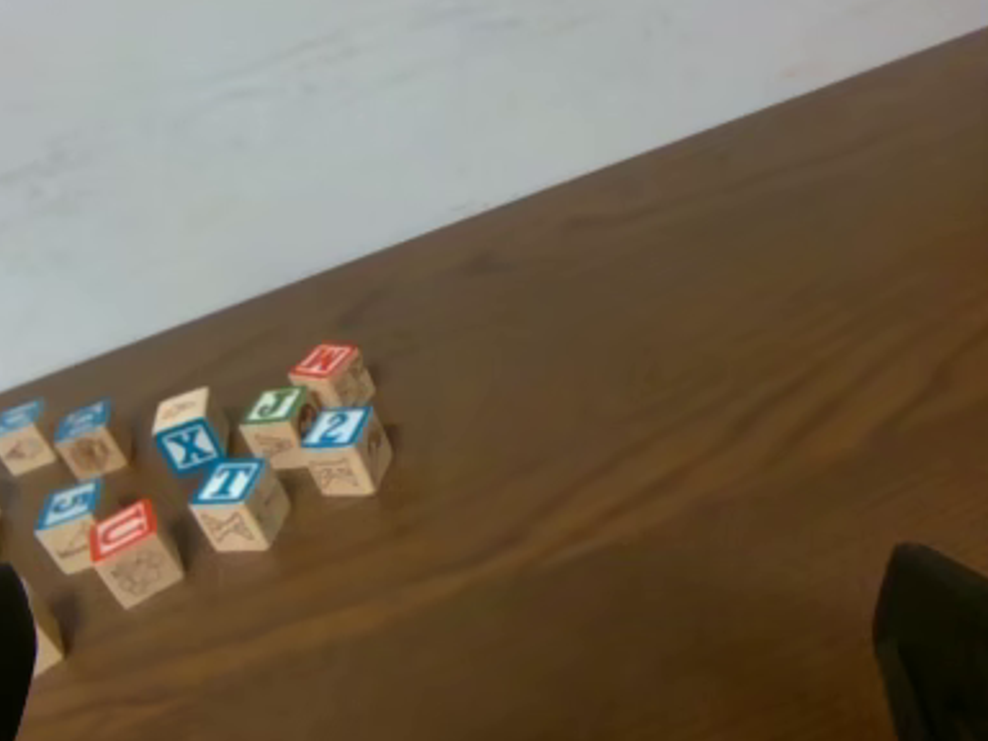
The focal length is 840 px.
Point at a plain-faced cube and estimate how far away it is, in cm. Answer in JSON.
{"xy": [132, 562], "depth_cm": 36.5}
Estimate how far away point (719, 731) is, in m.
0.245
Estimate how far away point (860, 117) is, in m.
0.558
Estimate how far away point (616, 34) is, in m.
0.584
